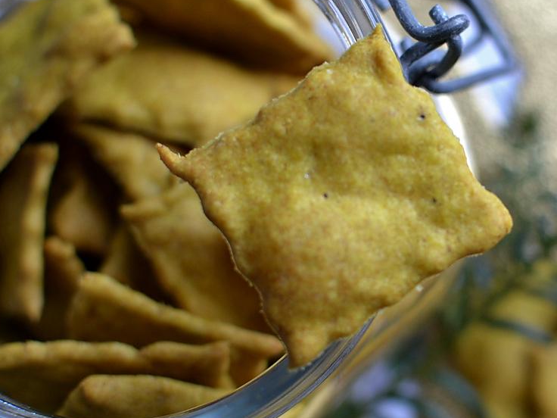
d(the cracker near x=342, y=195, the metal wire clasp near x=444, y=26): 3.3 centimetres
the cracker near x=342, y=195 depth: 21.5 centimetres
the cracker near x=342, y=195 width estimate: 3.9 centimetres
